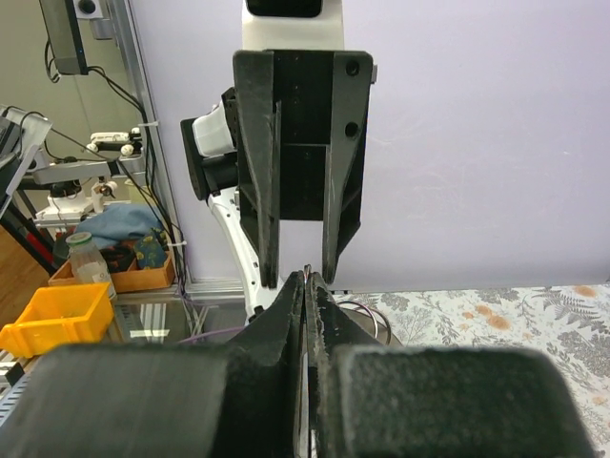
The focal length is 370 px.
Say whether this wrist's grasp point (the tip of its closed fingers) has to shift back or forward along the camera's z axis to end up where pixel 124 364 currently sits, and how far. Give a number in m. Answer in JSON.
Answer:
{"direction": "back", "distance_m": 0.116}

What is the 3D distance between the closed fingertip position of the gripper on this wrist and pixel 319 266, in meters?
0.729

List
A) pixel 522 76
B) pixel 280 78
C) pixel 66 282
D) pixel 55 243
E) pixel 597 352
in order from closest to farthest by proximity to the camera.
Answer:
pixel 280 78
pixel 597 352
pixel 522 76
pixel 66 282
pixel 55 243

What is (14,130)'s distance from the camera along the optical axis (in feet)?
1.838

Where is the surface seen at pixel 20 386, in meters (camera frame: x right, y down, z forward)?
(-0.484, 0.258, 0.621)

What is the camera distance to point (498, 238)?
83.1 cm

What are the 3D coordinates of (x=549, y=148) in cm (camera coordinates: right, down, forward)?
(48.3, -17.0, 74.0)

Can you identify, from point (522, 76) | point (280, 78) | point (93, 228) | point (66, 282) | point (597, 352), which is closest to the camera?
point (280, 78)

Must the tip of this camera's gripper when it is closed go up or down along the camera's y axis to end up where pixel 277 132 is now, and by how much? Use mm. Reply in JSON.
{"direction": "up", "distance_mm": 71}

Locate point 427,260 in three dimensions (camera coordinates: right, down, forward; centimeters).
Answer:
(27.4, 6.4, 85.8)

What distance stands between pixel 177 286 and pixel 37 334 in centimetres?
27.6

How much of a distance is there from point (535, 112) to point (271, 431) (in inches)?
32.82

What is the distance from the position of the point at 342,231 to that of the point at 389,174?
1.919ft

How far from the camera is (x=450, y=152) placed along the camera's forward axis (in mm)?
748

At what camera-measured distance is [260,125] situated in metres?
0.193

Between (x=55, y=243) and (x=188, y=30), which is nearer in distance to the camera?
(x=188, y=30)

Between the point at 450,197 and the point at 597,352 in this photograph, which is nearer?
the point at 597,352

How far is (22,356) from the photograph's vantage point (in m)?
0.675

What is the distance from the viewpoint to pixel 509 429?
0.098 feet

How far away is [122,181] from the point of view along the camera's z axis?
127.4cm

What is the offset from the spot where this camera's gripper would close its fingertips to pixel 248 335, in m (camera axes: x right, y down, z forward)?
(-0.013, 0.005, -0.065)

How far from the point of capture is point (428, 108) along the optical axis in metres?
0.711

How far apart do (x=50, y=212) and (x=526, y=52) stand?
4.653 feet

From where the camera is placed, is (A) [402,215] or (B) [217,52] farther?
(A) [402,215]

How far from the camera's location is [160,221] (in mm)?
801

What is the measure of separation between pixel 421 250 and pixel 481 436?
85.4 centimetres

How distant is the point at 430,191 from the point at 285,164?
0.628 metres
